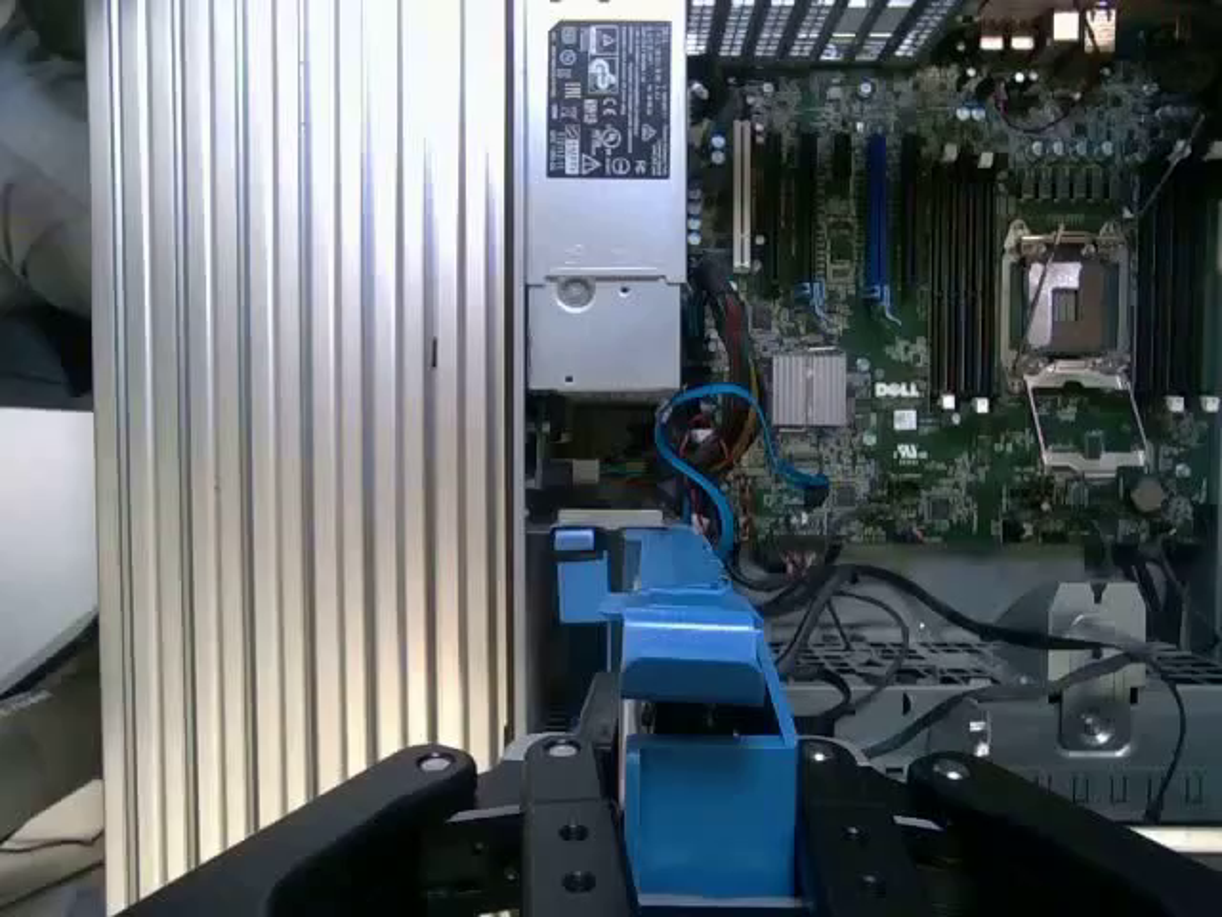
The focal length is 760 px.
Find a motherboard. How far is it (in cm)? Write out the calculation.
Pixel: (982, 325)
Opposite edges: (950, 67), (954, 541)
Span in pixels = √((954 − 950)² + (541 − 67)²) = 474 px
True span ≈ 28.1 cm
Distance = focal length × true span / span in pixels = 760 × 28.1 / 474 = 45.1 cm
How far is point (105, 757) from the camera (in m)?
0.47
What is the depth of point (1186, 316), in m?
0.45
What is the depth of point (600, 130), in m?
0.30
